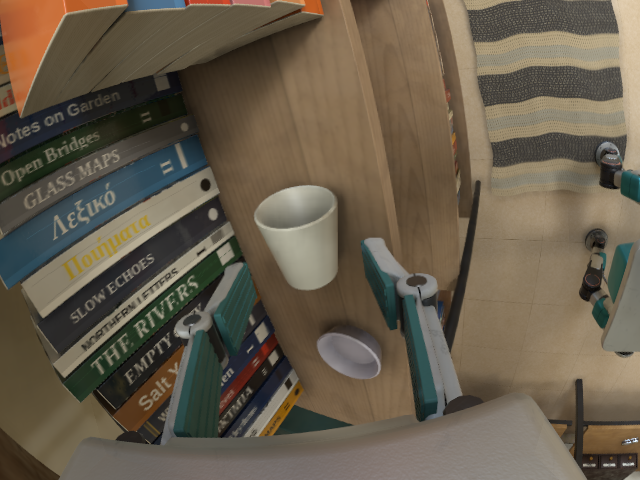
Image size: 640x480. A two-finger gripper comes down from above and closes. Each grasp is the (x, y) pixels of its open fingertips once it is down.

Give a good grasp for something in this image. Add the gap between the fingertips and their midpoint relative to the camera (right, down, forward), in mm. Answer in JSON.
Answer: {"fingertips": [[253, 222], [356, 256]], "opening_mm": 90, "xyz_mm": [-14, -1, 236]}

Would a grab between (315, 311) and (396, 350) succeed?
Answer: No

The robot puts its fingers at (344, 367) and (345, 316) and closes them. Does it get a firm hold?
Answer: Yes

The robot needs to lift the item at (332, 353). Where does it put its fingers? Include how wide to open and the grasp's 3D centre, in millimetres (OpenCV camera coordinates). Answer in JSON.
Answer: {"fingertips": [[317, 325], [392, 365]], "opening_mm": 90, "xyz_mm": [36, 111, 318]}

